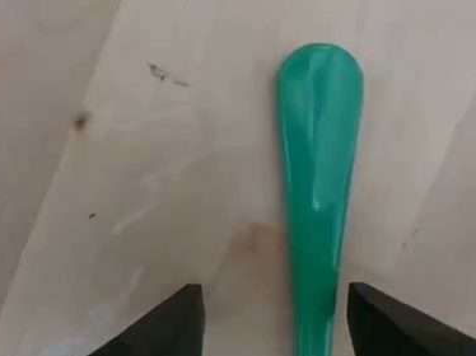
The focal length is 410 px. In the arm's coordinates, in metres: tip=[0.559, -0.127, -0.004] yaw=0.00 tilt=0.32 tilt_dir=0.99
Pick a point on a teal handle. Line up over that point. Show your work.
Teal handle: pixel (321, 74)
Where the gripper would land: (273, 300)
Gap right in the picture: about 0.008 m
Gap up in the picture: about 0.055 m
Picture right, in the arm's axes = (cos(yaw), sin(yaw)) = (cos(0.00), sin(0.00)) = (1.000, 0.000)
Picture up, in the arm's axes = (-sin(yaw), cos(yaw)) = (0.000, 1.000)
Move = gap right * picture right + gap up * picture up = 0.008 * (1.000, 0.000) + 0.055 * (0.000, 1.000) = (0.008, 0.055) m
Target = tip + move = (0.559, -0.127) + (0.008, 0.055) = (0.567, -0.072) m
Length of the move = sqrt(0.008^2 + 0.055^2) = 0.056 m
Lined up before the move (within 0.02 m)? 0.056 >= 0.02, so no
